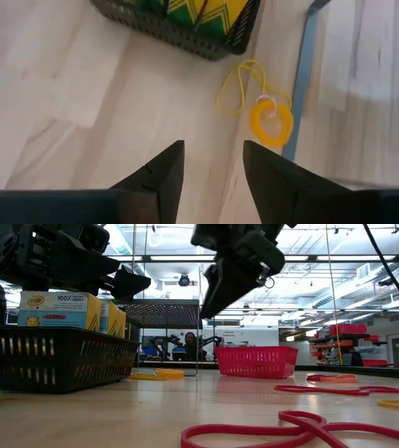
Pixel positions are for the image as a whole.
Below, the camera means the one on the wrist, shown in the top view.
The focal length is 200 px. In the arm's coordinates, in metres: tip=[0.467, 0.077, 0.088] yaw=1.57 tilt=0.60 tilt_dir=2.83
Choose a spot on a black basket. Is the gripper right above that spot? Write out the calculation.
Black basket: pixel (186, 34)
Spot straight below the gripper: (189, 151)
Gap right in the image ≈ -0.010 m
Gap up in the image ≈ 0.104 m
Image right, in the arm's axes = (cos(yaw), sin(yaw)) = (cos(1.57), sin(1.57)) = (0.001, 1.000)
Image up, in the arm's axes = (-sin(yaw), cos(yaw)) = (-1.000, 0.001)
Move = gap right × image right + gap up × image up = -0.010 × (0.001, 1.000) + 0.104 × (-1.000, 0.001) = (-0.104, -0.010) m
New position = tip + move = (0.467, 0.077) + (-0.104, -0.010) = (0.363, 0.067) m
Distance to move = √((-0.104)² + (-0.010)²) = 0.104 m
Lined up (within 0.02 m)? 0.104 ≥ 0.02, so no
